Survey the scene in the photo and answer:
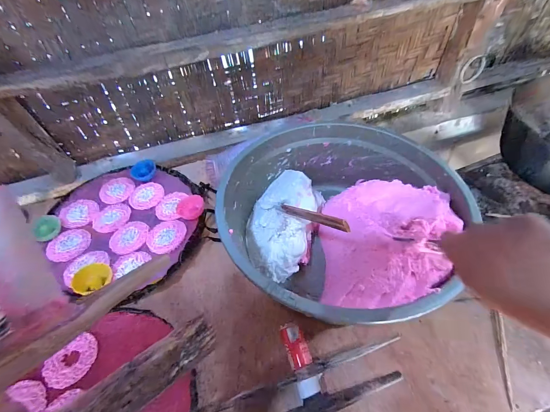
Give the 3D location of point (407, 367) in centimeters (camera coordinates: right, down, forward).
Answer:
(21.7, 26.6, 44.0)

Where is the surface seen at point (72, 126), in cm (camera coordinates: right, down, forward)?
(-60.6, -23.9, 80.3)

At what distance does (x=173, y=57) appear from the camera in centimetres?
65.6

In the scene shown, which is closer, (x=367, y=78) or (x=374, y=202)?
(x=374, y=202)

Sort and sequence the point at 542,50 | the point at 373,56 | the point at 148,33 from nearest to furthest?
the point at 148,33 < the point at 373,56 < the point at 542,50

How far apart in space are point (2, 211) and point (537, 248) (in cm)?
39.2

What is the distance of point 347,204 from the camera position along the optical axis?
50.6 centimetres

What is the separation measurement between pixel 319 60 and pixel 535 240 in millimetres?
817

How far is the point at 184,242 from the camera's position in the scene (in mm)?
548

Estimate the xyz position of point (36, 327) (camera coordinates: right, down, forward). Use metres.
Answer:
(-0.166, 0.085, 0.187)

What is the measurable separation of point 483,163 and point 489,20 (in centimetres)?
44.1

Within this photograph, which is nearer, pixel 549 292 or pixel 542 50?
pixel 549 292

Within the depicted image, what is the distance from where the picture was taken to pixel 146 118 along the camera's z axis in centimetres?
84.8

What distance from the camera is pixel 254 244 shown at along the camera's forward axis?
0.53 meters

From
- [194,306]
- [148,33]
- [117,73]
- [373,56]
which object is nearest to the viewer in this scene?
[194,306]

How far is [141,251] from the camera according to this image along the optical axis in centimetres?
54.8

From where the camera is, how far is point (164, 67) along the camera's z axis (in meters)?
0.67

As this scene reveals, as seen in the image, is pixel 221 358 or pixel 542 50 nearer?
pixel 221 358

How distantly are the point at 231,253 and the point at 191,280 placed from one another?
0.20 meters

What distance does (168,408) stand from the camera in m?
0.40

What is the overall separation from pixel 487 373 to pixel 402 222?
269mm

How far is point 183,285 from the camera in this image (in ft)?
1.79

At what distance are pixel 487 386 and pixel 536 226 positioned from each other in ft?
1.13
